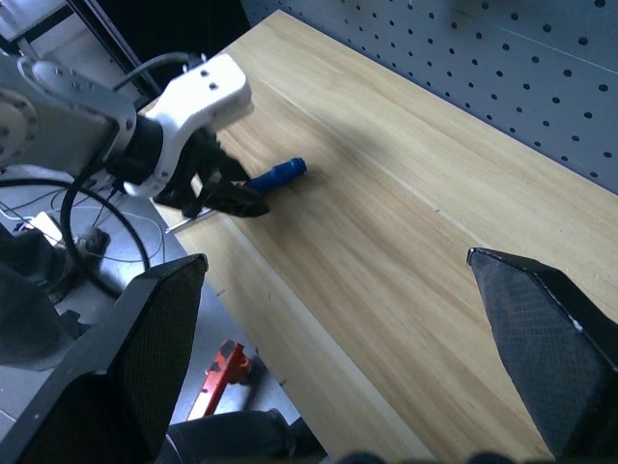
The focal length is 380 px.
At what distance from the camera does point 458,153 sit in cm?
34.7

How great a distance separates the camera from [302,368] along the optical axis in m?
0.29

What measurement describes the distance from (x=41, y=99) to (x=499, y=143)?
1.142ft

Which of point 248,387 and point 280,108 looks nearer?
point 280,108

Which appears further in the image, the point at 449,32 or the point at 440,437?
the point at 449,32

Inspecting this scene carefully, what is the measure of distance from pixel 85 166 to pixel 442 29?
1.003 feet

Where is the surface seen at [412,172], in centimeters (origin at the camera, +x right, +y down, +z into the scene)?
(10.0, -5.5, 34.9)

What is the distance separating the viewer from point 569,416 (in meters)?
0.07

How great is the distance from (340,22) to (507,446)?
17.63 inches

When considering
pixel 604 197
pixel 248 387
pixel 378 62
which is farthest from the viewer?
pixel 248 387

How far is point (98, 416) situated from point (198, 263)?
4.7 centimetres

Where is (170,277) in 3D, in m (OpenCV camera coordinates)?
(-0.029, 0.010, 0.083)

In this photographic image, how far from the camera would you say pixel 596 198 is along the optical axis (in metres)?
0.29

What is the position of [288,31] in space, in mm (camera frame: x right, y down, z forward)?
(-21, -273, 515)

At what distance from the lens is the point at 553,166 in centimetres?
31.6

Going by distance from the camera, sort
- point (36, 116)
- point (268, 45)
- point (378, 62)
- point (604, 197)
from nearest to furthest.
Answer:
point (36, 116) → point (604, 197) → point (378, 62) → point (268, 45)

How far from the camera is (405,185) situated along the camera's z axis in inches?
13.55

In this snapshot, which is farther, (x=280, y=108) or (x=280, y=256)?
(x=280, y=108)

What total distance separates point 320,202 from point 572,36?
21.9cm

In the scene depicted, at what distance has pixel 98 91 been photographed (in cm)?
24.3

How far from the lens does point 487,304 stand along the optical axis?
9.8cm

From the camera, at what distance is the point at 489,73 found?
316mm

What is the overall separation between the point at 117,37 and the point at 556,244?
808 mm
